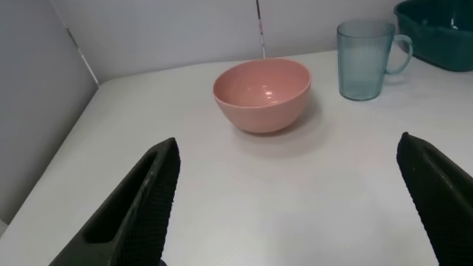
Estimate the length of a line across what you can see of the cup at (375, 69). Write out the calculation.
Real size ~ 12.1 cm
Edges: (375, 21), (375, 97)
Size in the image = 97 - 21 = 76 px
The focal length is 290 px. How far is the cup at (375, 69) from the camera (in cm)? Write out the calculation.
Depth = focal length * real size / size in the image = 290 * 12.1 / 76 = 46.2 cm
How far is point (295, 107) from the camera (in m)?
0.405
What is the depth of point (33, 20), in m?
0.521
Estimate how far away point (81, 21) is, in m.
0.614
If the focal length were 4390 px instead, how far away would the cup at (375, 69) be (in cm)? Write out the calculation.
Depth = focal length * real size / size in the image = 4390 * 12.1 / 76 = 698.9 cm
